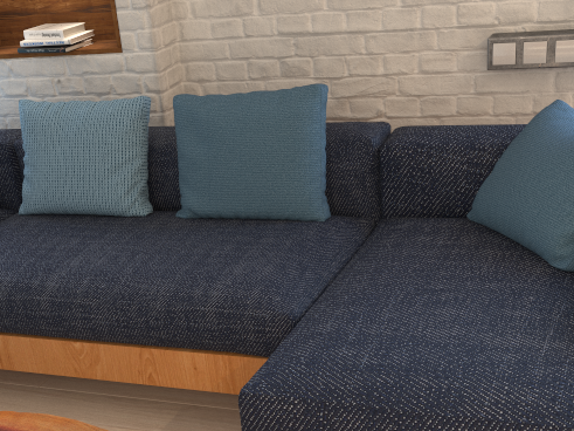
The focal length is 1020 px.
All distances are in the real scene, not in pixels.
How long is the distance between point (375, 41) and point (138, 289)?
132 centimetres

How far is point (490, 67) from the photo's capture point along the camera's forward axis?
360 centimetres

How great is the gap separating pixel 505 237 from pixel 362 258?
41 cm

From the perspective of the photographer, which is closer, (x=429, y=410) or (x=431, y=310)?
(x=429, y=410)

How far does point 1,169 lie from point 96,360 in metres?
1.18

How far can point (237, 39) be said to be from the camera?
13.0 feet

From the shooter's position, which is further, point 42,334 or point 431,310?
point 42,334

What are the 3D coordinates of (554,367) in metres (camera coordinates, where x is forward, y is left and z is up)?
(2.32, -0.60, -0.34)

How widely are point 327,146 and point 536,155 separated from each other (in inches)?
28.5

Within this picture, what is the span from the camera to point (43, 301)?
312 cm

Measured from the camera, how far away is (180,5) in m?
4.01

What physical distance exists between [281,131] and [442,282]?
833mm

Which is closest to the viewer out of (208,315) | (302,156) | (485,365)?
(485,365)

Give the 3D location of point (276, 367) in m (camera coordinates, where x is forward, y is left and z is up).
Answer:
(2.49, 0.02, -0.37)

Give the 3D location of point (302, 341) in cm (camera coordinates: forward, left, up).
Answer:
(260, -4, -32)

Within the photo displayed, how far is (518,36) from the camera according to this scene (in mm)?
3537

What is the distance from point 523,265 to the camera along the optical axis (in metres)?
2.88

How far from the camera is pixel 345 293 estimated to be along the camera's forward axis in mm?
2844

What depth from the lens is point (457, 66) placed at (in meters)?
3.72

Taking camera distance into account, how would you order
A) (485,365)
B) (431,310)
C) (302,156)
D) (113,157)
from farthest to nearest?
(113,157)
(302,156)
(431,310)
(485,365)

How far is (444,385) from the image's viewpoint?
2313mm

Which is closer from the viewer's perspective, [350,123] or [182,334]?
[182,334]

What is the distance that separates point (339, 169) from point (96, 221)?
2.84 feet
